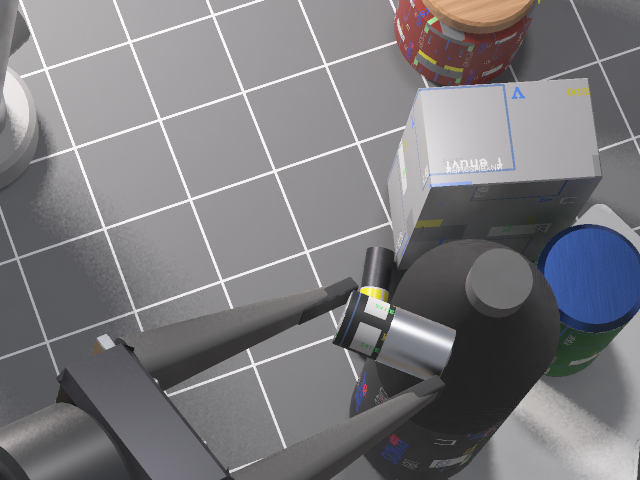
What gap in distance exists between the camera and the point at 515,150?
42.36 inches

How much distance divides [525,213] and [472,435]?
6.14 inches

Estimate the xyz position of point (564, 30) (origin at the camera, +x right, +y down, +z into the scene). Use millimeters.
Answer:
(166, -142, 1284)

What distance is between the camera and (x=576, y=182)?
3.544 feet

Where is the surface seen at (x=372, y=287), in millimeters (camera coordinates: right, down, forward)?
(33, 30, 1200)

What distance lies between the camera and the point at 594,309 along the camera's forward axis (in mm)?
1096

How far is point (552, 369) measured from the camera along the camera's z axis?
118.7 centimetres

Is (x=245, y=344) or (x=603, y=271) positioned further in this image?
(x=603, y=271)

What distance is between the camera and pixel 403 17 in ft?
4.030

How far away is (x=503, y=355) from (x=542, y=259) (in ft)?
0.587

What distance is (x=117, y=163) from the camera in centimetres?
123.1

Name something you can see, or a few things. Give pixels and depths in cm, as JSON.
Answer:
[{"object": "bottle", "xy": [480, 362], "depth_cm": 93.7}, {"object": "can", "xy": [589, 291], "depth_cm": 109.9}]

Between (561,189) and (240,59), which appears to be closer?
(561,189)

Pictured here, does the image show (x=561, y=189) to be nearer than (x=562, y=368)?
Yes

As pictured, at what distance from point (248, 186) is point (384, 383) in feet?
0.810

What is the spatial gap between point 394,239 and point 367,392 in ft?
0.526

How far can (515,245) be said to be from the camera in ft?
3.912

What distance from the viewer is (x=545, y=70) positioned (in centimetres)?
127.4
